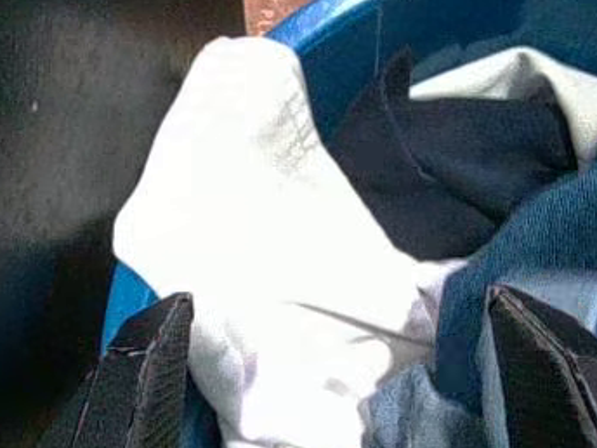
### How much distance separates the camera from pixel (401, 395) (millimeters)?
219 millimeters

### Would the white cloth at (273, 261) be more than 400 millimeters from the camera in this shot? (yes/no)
no

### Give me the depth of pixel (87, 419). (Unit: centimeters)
8.1 centimeters

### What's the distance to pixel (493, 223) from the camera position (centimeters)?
26.9 centimeters

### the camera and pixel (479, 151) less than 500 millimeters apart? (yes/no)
yes

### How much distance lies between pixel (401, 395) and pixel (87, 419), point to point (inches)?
6.0 inches

